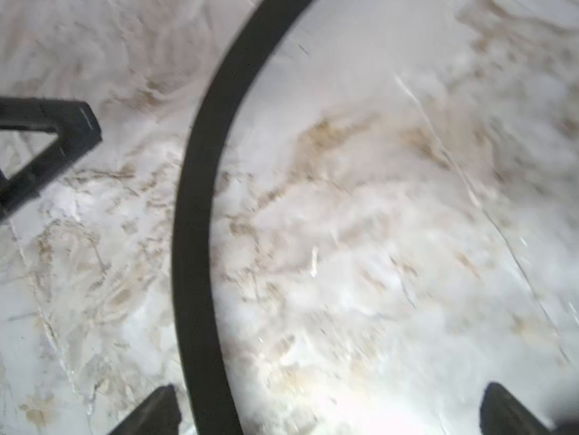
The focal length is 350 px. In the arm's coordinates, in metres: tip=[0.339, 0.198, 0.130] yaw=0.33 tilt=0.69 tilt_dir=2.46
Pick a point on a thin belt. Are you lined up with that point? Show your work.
Thin belt: pixel (191, 220)
Spot straight below the gripper: (411, 323)
Offset right in the picture ≈ -0.153 m
Offset up in the picture ≈ 0.058 m
Picture right, in the arm's axes = (cos(yaw), sin(yaw)) = (cos(0.33), sin(0.33)) = (0.946, 0.324)
Picture up, in the arm's axes = (-sin(yaw), cos(yaw)) = (-0.324, 0.946)
Move = offset right × picture right + offset up × picture up = -0.153 × (0.946, 0.324) + 0.058 × (-0.324, 0.946) = (-0.164, 0.005) m
Target = tip + move = (0.339, 0.198) + (-0.164, 0.005) = (0.175, 0.203) m
Length of the move = √((-0.164)² + 0.005²) = 0.164 m
Lined up (within 0.02 m)? 0.164 ≥ 0.02, so no
